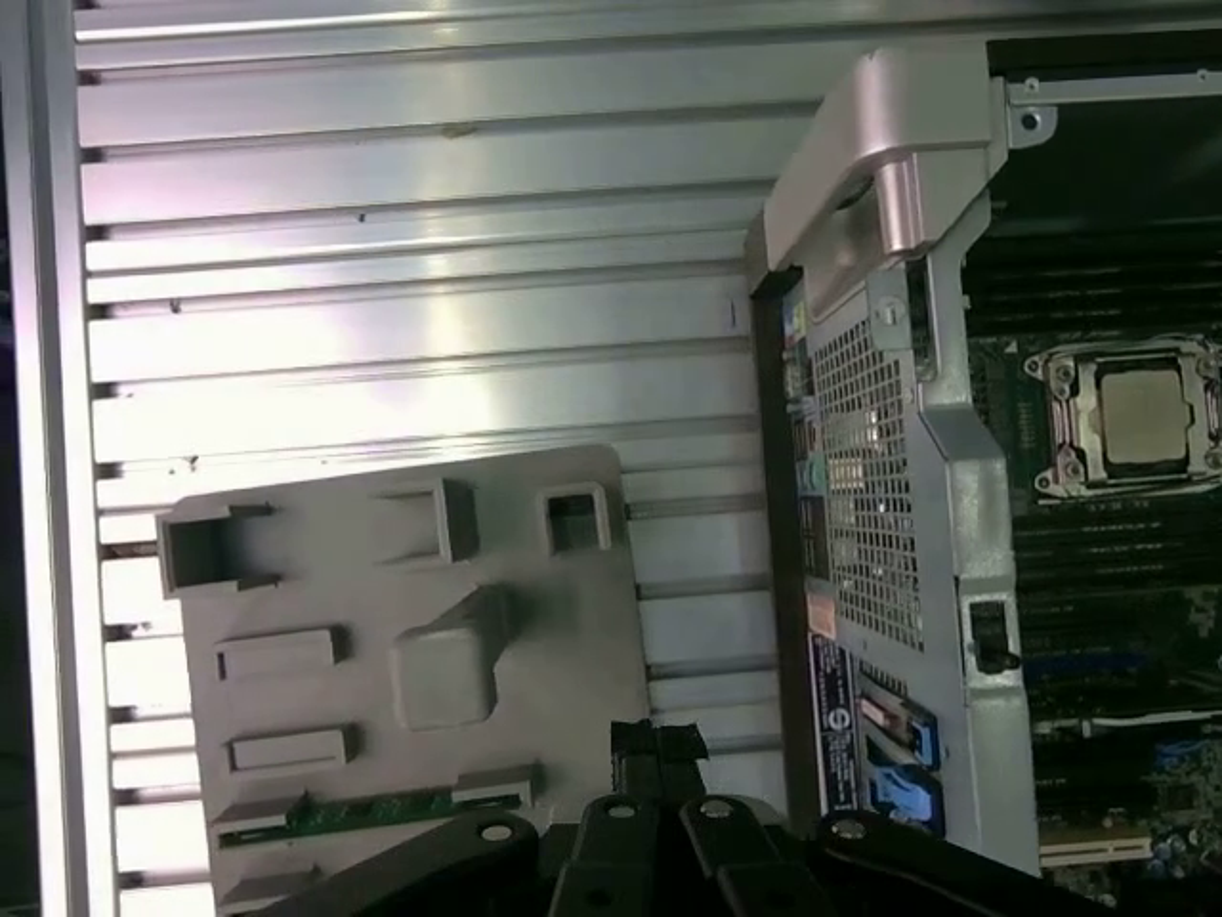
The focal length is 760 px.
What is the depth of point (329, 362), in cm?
37.4
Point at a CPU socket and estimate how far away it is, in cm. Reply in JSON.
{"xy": [1131, 402], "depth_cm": 35.6}
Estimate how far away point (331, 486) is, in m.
0.363
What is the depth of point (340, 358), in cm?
37.4
